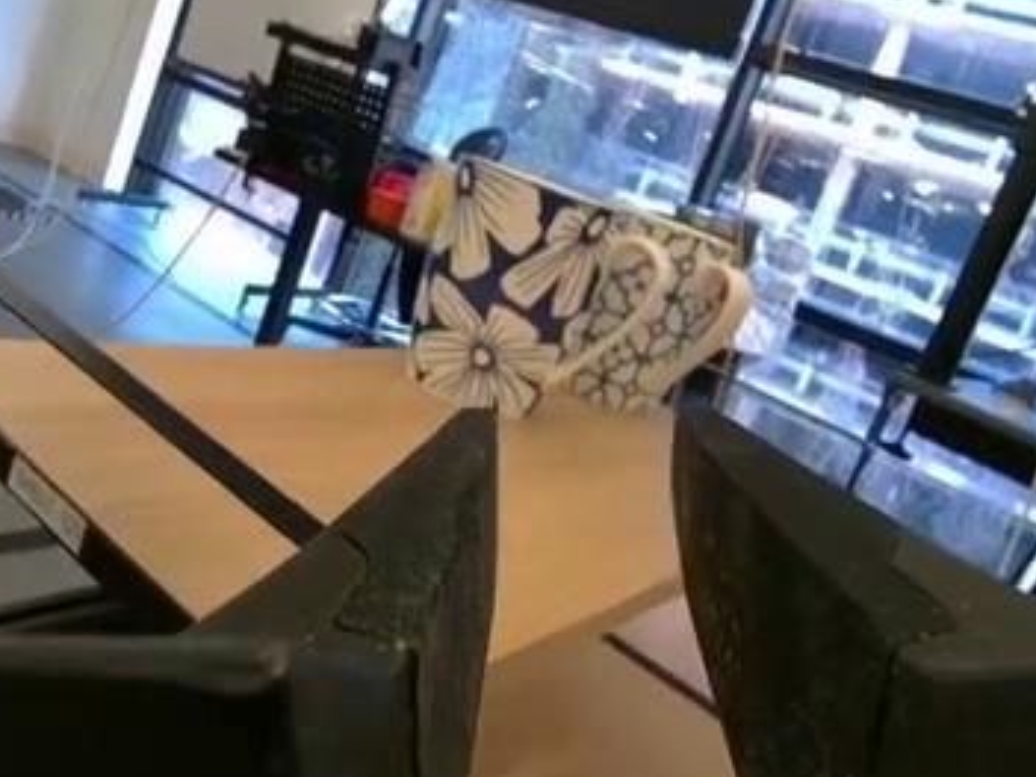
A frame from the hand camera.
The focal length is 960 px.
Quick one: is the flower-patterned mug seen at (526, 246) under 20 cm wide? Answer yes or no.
yes
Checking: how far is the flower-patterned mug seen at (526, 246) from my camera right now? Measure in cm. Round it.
41
